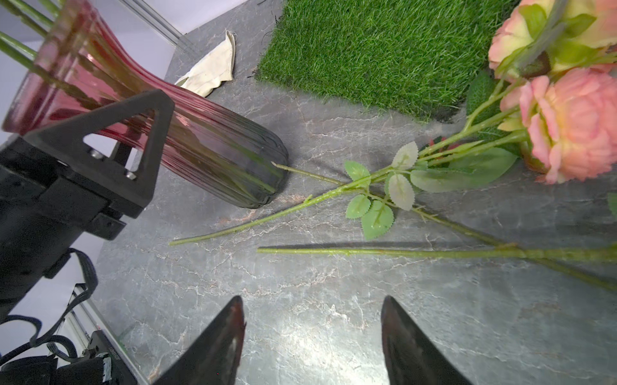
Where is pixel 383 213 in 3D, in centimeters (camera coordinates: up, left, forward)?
(-2.3, -7.3, 20.9)

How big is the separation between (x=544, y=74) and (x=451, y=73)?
69 millimetres

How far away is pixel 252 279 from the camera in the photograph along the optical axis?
0.924 ft

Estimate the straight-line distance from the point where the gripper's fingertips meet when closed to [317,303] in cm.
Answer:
14.9

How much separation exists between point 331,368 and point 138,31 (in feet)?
2.80

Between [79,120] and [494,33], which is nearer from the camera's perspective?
[79,120]

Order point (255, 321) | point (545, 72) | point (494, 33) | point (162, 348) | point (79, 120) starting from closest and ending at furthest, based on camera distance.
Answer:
point (79, 120) → point (545, 72) → point (494, 33) → point (255, 321) → point (162, 348)

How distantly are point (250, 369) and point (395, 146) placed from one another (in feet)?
0.94

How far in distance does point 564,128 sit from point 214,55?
1.862ft

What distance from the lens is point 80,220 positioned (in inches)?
5.35

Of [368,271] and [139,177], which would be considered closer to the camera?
[139,177]

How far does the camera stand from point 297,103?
0.32 m

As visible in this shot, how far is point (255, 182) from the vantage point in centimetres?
24.9

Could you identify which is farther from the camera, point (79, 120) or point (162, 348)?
point (162, 348)

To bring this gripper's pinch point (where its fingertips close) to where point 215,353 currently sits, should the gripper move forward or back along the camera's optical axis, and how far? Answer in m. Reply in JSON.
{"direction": "back", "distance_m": 0.026}

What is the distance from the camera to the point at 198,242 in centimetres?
35.8

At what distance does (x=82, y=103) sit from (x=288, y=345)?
26.6 centimetres

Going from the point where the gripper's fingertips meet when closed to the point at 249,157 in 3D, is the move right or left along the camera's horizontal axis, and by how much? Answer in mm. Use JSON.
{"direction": "left", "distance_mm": 66}

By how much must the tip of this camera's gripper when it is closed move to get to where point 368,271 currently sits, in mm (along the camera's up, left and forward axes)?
(-25, -58, 117)

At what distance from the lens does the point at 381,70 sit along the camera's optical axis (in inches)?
9.83

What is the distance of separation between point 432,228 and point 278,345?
19.9 cm

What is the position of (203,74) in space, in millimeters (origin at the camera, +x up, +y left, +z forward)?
(240, 237, 486)

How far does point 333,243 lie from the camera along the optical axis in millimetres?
238

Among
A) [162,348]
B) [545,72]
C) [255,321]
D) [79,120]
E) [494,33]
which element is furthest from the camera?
[162,348]

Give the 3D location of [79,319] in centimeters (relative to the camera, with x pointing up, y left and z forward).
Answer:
(-28.9, 54.3, 51.2)

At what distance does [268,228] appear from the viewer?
0.950ft

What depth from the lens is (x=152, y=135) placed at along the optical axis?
0.16 m
